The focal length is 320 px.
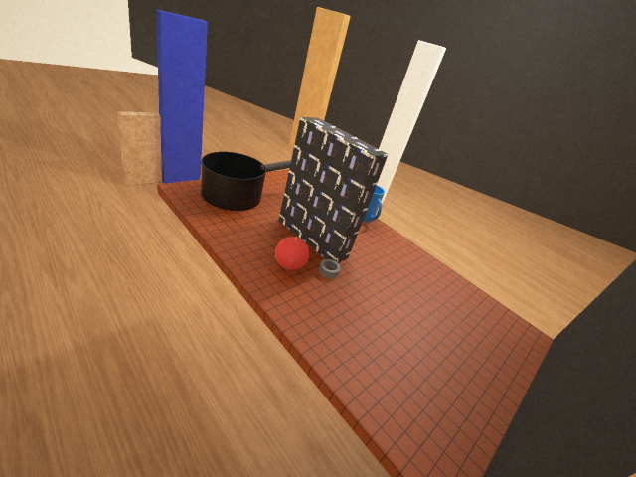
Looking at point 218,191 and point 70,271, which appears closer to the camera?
point 218,191

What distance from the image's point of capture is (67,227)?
1.637 metres

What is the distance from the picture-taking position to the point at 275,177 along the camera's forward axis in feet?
3.539

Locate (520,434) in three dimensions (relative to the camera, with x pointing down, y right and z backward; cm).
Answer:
(27.3, 28.2, -44.3)

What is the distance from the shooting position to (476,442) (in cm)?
48.7

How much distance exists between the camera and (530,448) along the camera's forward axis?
1.224ft

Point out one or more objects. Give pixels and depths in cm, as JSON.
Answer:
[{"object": "box", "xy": [329, 187], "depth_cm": 70.4}, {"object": "pot", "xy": [235, 188], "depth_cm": 80.7}]

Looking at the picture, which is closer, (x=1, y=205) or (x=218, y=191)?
(x=218, y=191)

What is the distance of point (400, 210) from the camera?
282.6 cm

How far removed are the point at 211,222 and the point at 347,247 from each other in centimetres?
33.9

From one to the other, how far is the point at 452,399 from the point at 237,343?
3.246ft

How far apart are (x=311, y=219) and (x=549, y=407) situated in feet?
1.795

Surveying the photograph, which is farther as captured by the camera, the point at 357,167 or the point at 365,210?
the point at 365,210

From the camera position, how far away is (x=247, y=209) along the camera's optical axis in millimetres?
867

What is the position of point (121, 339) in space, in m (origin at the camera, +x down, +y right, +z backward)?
(0.388, -0.755, -1.222)

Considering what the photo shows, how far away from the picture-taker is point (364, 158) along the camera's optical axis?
0.623 metres

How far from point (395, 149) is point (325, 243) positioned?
6.354 ft

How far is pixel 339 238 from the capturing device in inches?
28.51
